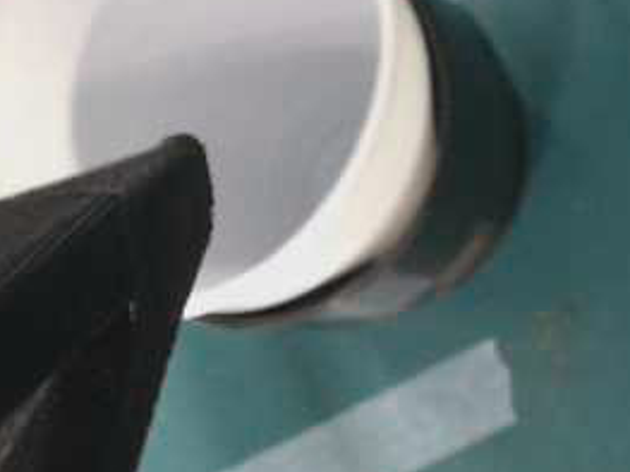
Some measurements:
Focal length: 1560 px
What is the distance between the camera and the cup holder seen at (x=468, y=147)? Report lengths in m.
0.28 meters
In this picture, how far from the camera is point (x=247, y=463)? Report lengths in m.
0.35 meters
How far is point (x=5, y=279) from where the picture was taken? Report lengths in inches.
4 inches
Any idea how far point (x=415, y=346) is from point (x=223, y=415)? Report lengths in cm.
5 centimeters
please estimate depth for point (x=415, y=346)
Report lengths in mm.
341 millimeters
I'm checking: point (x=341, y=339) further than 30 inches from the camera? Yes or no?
no
